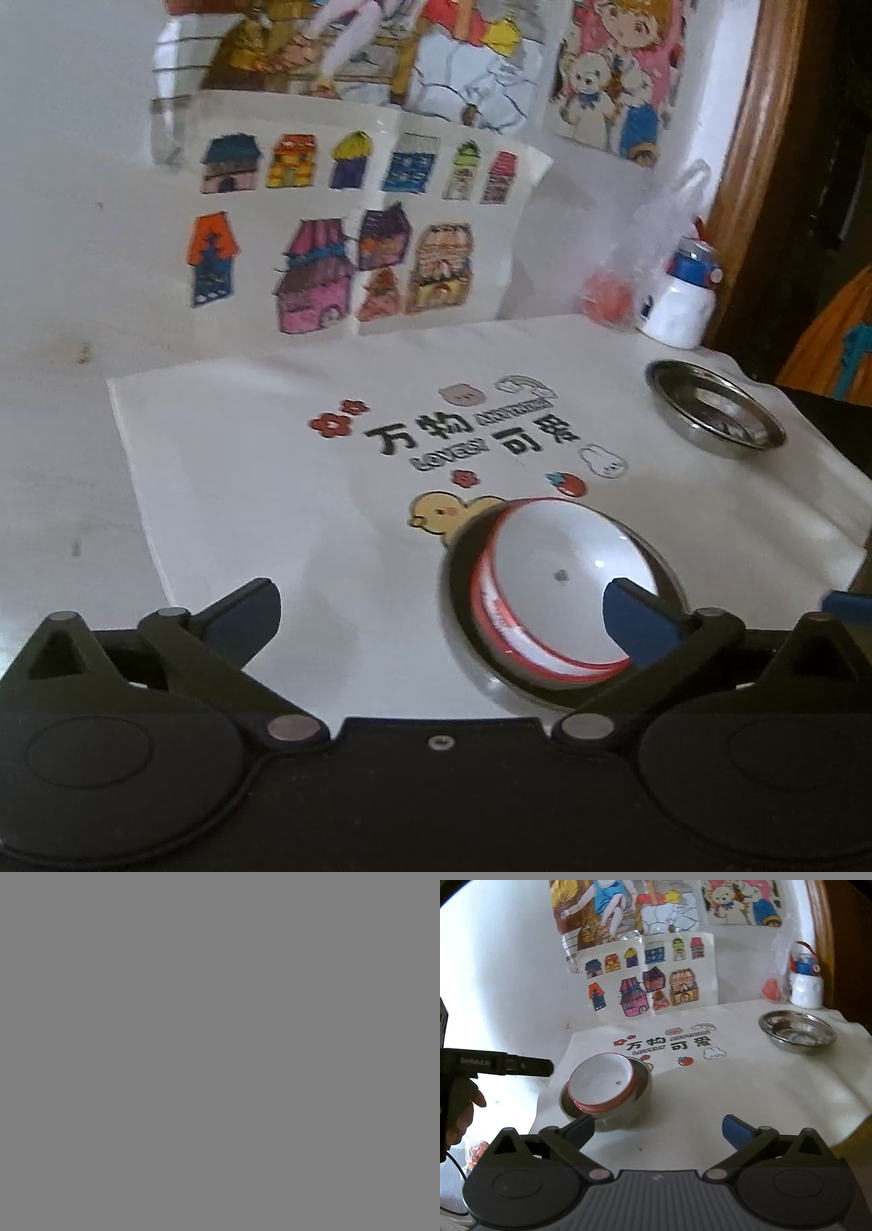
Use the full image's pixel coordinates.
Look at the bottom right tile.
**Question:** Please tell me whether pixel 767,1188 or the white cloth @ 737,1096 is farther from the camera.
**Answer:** white cloth @ 737,1096

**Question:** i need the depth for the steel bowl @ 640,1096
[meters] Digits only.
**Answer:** 0.228

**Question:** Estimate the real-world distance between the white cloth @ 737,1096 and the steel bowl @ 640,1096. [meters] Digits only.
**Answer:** 0.132

